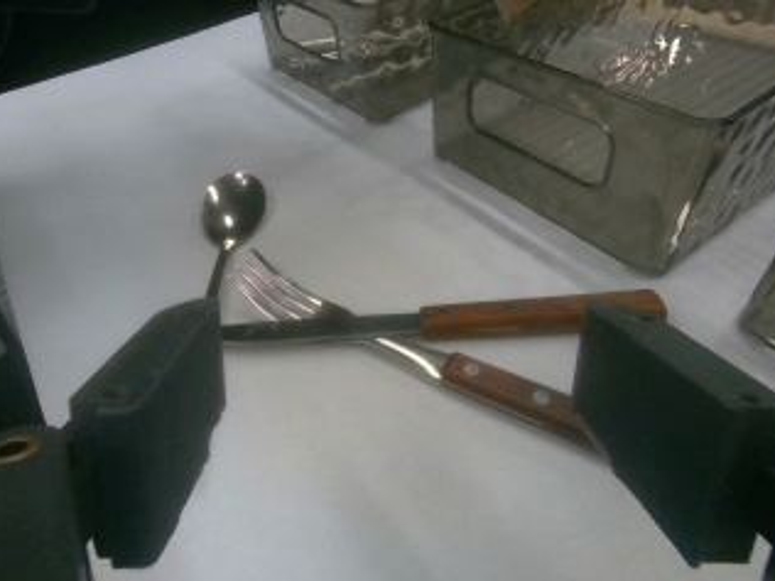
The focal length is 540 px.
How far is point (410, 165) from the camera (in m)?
0.32
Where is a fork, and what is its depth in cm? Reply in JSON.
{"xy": [283, 300], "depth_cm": 25.1}
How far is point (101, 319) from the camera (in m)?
0.26
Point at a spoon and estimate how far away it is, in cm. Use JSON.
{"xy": [234, 204], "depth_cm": 29.3}
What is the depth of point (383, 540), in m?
0.17
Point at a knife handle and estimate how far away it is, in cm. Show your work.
Location: (555, 312)
Opposite edges: (420, 325), (662, 306)
Apparent span = √((662 - 420)² + (325 - 306)²) = 243 px
Real span ≈ 9.7 cm
Depth = focal length × real span / apparent span = 540 × 9.7 / 243 = 21.6 cm
